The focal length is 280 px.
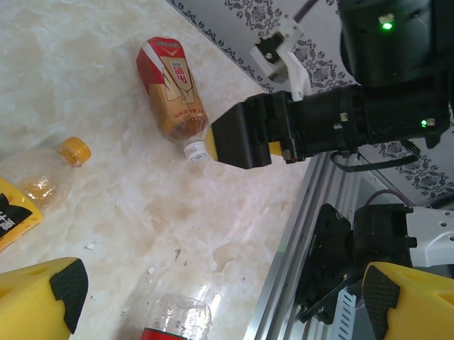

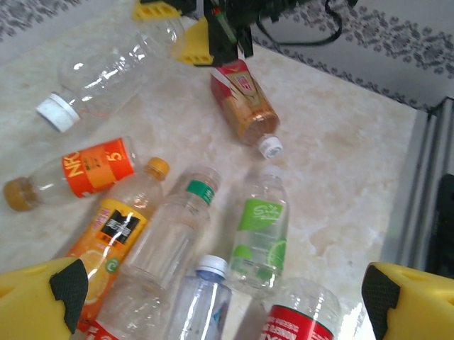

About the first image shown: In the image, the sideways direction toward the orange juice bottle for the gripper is left.
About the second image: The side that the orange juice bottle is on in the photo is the left.
